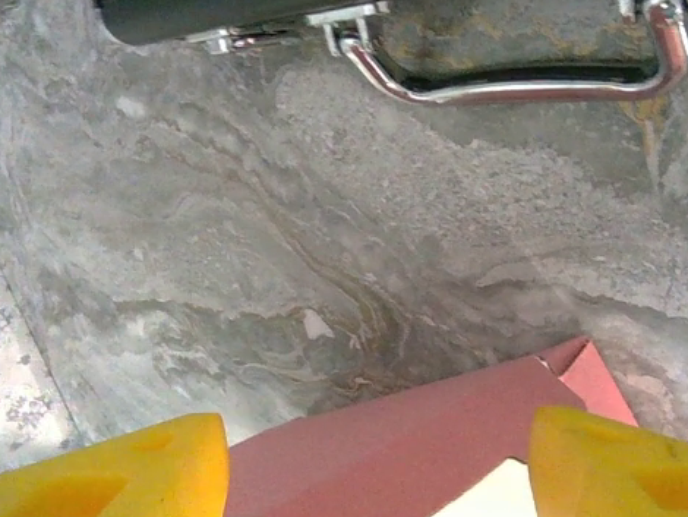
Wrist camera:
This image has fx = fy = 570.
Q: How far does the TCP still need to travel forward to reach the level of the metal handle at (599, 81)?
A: 9.4 centimetres
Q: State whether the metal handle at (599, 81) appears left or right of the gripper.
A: right
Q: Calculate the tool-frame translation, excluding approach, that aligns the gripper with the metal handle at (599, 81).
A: 6.4 centimetres right, 3.9 centimetres up
